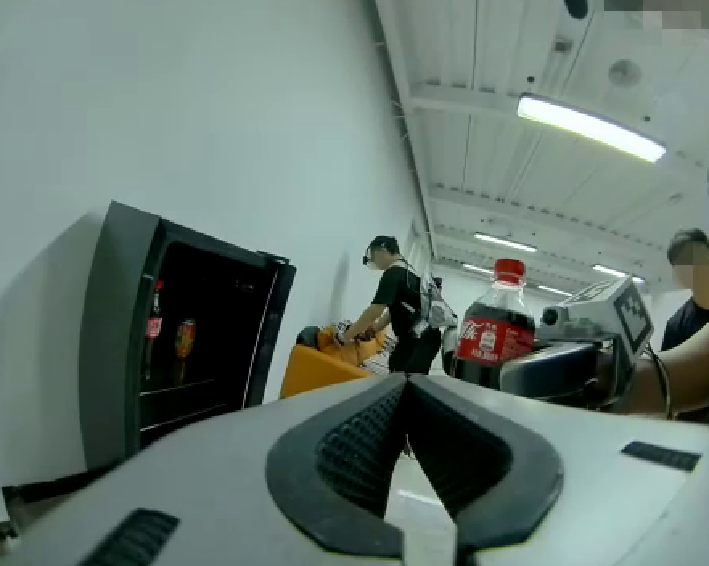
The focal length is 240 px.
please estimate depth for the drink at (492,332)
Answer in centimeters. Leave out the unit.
16.9
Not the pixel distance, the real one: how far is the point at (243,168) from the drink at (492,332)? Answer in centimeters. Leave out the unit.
107.1
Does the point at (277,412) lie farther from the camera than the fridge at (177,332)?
No
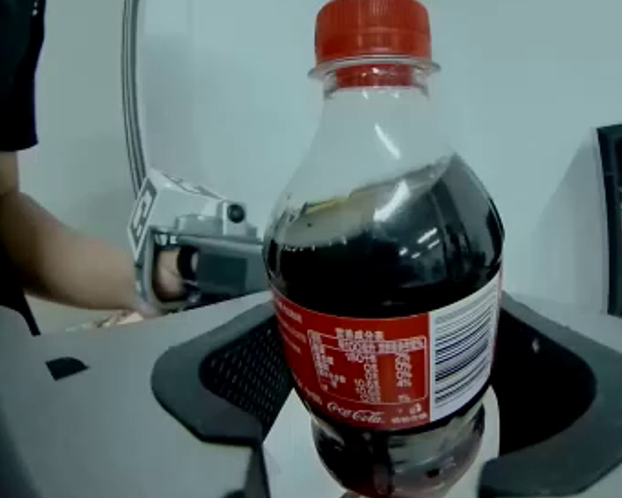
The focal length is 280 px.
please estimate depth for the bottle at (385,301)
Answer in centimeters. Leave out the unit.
5.8
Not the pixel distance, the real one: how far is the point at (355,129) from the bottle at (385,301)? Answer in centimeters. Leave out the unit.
4.0
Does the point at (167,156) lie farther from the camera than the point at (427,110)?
Yes
